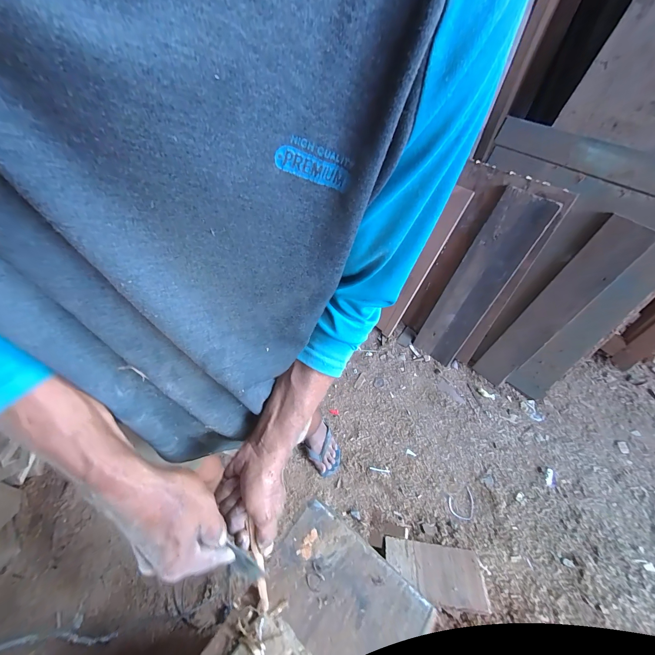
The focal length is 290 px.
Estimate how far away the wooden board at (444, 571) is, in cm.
84.9
